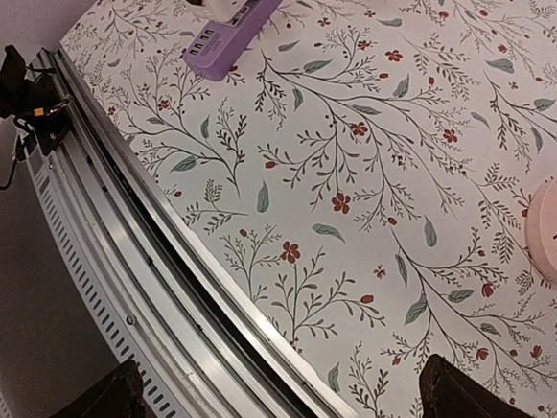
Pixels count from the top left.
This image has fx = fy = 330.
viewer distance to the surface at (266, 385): 27.3 cm
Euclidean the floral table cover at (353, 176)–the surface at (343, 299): 10.9 cm
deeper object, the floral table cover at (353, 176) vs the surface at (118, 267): the surface at (118, 267)
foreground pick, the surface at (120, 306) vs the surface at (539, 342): the surface at (539, 342)
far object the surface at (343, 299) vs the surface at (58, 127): the surface at (58, 127)
